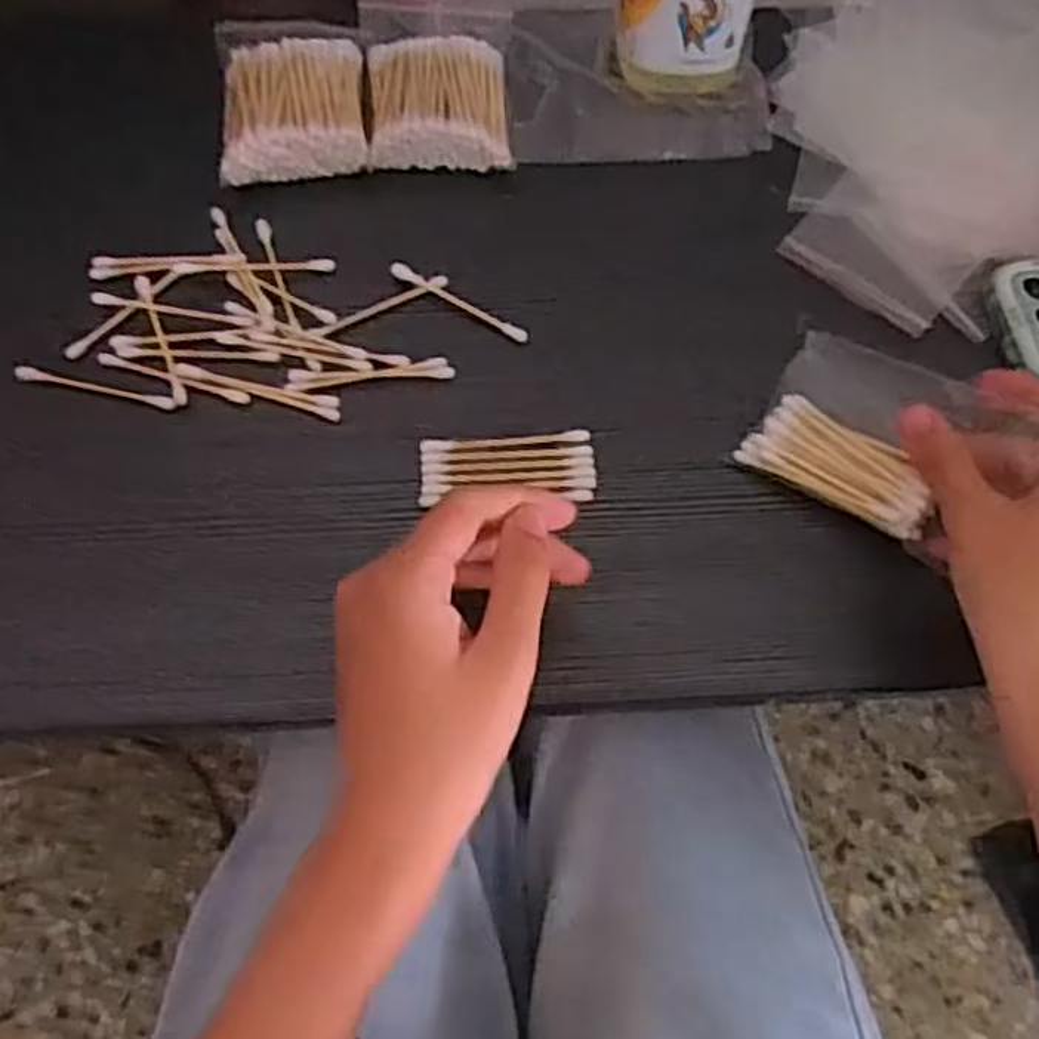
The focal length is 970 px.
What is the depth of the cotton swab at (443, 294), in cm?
43.2
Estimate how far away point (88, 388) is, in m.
0.405
